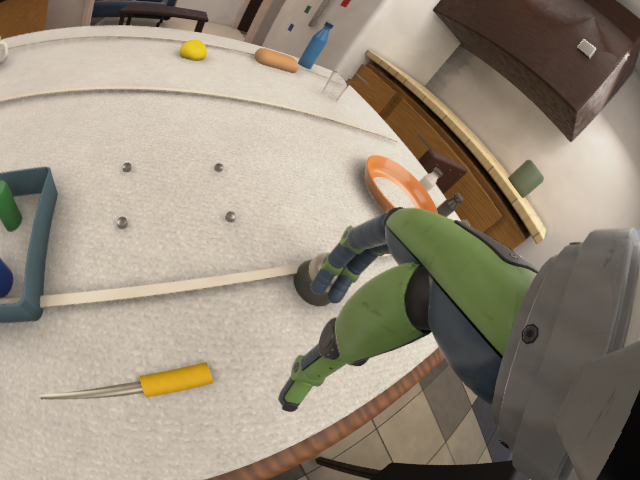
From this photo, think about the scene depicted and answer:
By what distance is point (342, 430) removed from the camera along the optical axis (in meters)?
0.212

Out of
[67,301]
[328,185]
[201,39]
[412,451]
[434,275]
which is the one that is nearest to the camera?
[434,275]

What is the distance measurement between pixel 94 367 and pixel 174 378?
0.236ft

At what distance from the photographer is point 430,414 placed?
114.2 cm

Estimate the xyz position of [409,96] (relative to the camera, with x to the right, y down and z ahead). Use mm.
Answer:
(600, -962, 1438)

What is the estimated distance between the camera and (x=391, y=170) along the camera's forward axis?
0.561m

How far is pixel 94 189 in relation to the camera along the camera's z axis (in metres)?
0.200

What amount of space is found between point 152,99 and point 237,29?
17.678ft

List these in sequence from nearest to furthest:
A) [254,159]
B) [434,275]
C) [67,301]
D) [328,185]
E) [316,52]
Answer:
[434,275]
[67,301]
[254,159]
[328,185]
[316,52]

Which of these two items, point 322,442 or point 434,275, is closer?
point 434,275

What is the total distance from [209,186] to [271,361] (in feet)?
0.707

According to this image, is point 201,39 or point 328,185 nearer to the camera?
point 328,185

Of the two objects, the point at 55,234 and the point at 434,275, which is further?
the point at 55,234

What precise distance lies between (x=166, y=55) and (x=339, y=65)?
5.160ft

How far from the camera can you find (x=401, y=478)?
0.390m

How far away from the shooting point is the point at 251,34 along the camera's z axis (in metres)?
2.446

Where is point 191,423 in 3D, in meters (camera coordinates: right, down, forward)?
(-0.102, 0.146, 0.146)

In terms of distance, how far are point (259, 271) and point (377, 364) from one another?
0.172 meters

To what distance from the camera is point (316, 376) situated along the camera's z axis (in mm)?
128

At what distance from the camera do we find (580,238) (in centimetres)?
125.0

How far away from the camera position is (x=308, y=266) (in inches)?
10.71

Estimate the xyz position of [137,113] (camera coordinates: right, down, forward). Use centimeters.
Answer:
(-28.6, -19.8, 28.9)

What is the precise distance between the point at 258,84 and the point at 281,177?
34.8 centimetres
